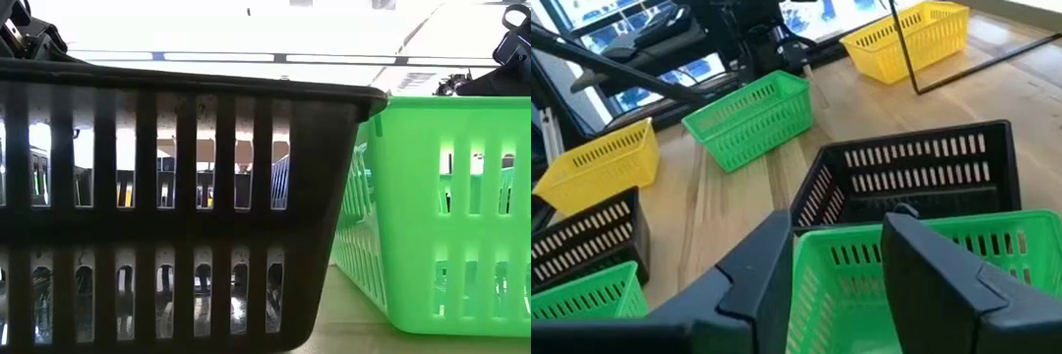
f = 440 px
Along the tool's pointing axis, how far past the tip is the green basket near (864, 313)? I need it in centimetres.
Approximately 14.1cm.
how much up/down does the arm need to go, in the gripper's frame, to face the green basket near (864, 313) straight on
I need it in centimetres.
Just 15.0cm down.
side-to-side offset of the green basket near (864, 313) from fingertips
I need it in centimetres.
I'd say 3.4cm to the right.
